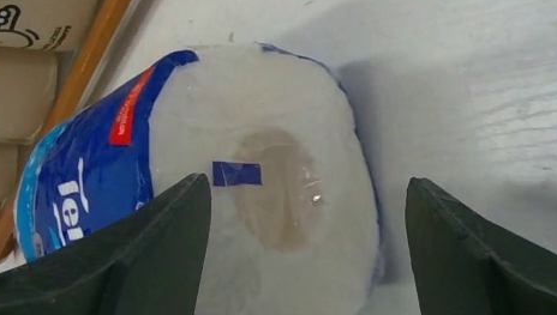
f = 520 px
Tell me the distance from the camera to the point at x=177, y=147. 15.5 cm
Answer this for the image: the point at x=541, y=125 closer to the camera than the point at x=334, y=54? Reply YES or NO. YES
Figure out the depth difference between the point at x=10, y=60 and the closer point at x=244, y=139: 22.7 cm
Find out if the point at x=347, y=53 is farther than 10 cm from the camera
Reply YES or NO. YES
